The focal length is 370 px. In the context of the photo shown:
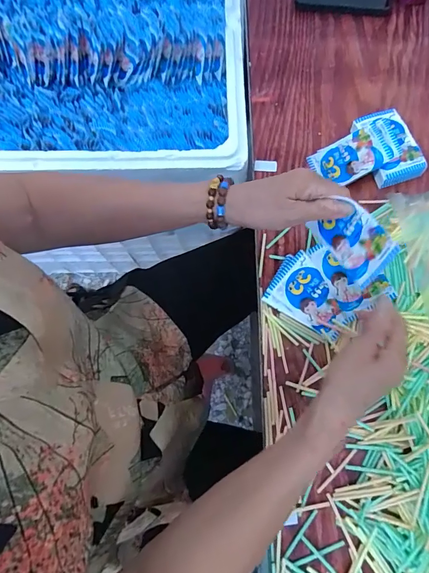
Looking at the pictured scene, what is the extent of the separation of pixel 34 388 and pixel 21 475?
5.7 centimetres

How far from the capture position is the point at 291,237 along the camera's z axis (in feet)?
1.598

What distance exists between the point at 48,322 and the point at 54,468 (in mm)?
98

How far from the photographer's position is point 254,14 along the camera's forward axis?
1.951ft

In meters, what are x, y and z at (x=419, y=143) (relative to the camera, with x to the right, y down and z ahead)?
(0.307, -0.214, 0.499)

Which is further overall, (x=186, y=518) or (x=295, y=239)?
(x=295, y=239)

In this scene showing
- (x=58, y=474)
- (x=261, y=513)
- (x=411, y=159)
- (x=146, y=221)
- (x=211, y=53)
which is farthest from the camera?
(x=211, y=53)

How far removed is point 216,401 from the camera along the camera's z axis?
1.037 meters

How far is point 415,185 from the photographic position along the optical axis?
487 millimetres

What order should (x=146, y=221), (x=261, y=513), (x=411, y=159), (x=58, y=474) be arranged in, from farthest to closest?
(x=411, y=159), (x=146, y=221), (x=261, y=513), (x=58, y=474)

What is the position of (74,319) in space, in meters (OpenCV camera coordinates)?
(-0.113, 0.026, 0.322)

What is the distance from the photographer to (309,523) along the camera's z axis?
15.77 inches

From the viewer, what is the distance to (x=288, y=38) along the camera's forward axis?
0.580 metres

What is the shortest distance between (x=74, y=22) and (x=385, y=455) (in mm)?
800

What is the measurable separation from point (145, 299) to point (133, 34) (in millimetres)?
462

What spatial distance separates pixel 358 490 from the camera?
397 millimetres

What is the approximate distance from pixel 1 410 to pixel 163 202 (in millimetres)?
209

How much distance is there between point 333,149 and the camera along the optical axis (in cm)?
49.7

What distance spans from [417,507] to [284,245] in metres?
0.326

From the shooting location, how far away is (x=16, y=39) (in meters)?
0.625

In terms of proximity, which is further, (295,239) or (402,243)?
(295,239)

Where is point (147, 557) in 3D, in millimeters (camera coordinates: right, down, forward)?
(-52, 223, 328)
